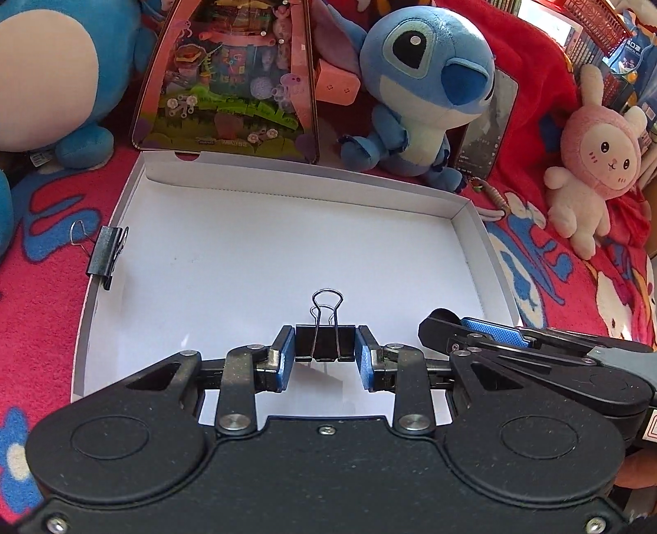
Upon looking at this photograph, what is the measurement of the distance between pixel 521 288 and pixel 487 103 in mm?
198

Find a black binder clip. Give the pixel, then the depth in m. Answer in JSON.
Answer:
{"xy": [325, 343], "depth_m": 0.148}

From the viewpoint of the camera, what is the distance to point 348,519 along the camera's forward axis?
0.115 ft

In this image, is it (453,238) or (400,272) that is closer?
(400,272)

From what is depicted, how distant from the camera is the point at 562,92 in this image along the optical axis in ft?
1.022

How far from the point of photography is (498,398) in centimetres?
6.3

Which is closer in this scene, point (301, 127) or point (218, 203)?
point (218, 203)

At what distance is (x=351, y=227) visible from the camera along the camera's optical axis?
0.820ft

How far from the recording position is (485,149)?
0.366m

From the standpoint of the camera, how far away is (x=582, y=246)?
373mm

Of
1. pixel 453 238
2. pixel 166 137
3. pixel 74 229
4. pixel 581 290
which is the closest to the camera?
pixel 74 229

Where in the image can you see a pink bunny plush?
[591,164]

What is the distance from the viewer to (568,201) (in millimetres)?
378

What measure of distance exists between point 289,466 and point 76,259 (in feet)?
0.672

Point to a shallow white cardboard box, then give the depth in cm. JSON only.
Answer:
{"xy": [464, 217], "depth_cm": 28.3}

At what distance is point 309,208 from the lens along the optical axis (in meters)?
0.247

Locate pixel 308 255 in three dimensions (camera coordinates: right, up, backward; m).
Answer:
(-0.013, 0.002, -0.223)

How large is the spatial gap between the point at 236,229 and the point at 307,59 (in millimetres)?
139

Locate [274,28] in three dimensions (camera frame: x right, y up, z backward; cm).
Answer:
(-4.0, 17.8, -18.5)

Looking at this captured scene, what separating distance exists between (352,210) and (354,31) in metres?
0.172
